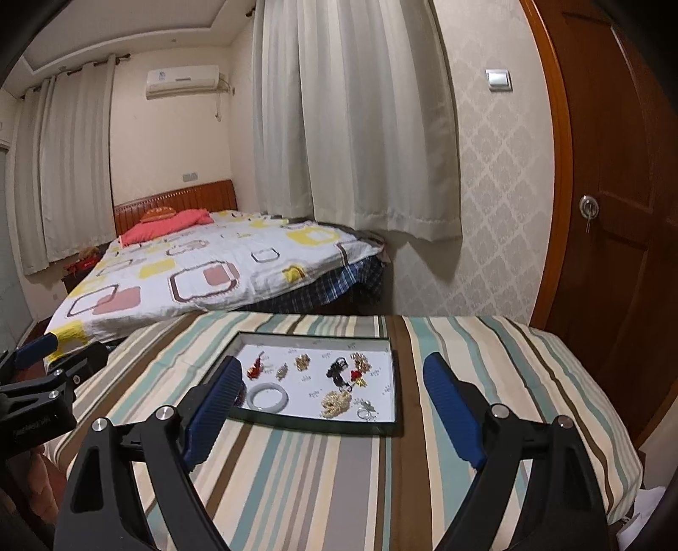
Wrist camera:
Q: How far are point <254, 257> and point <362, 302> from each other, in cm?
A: 62.1
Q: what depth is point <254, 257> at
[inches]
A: 40.8
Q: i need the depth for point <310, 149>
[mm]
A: 1233
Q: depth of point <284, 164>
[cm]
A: 140.5
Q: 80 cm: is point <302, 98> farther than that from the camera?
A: yes
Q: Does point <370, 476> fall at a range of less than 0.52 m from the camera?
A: yes
